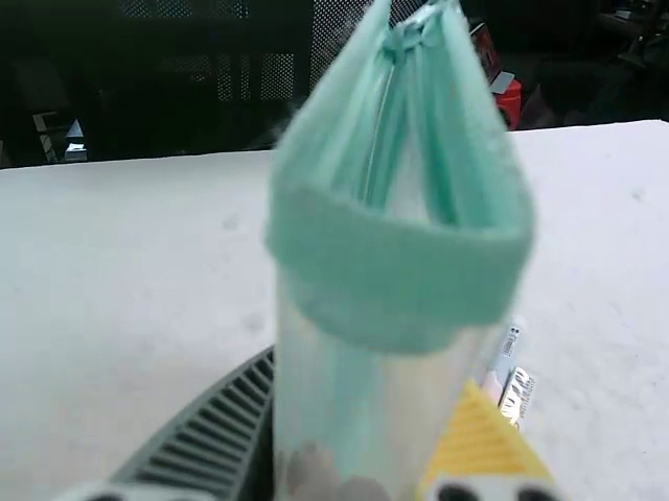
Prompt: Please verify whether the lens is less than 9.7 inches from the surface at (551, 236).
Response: no

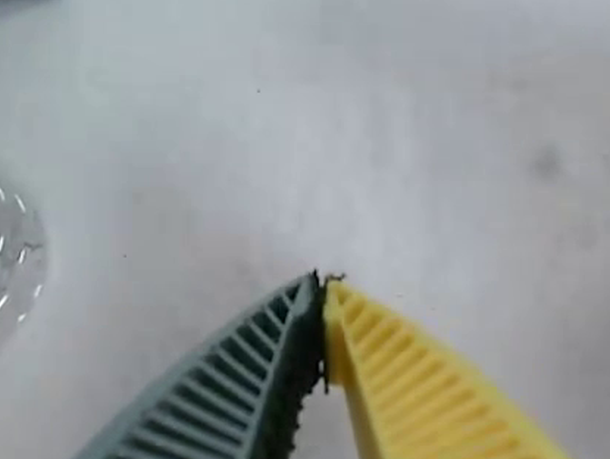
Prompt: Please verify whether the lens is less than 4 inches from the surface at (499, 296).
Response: no

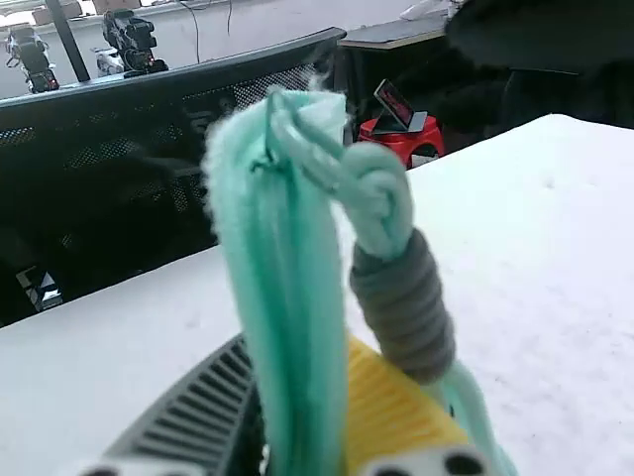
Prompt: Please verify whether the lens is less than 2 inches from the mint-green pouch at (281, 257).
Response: no

